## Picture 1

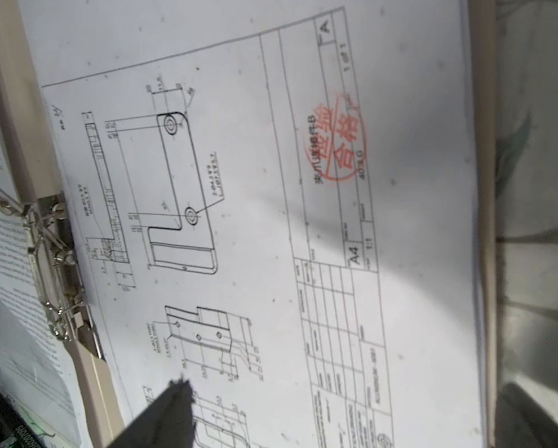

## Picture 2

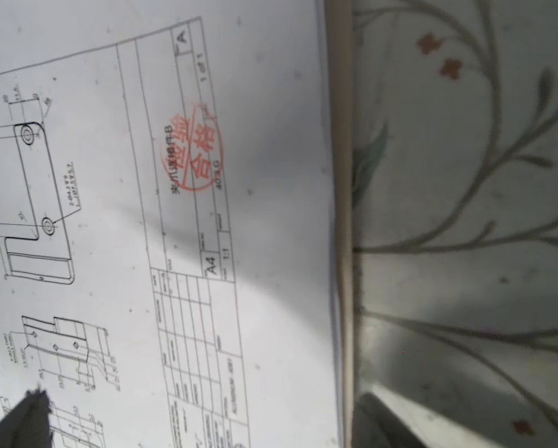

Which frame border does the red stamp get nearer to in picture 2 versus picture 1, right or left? left
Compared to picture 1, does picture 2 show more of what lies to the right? yes
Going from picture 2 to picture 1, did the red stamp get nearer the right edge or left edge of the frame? right edge
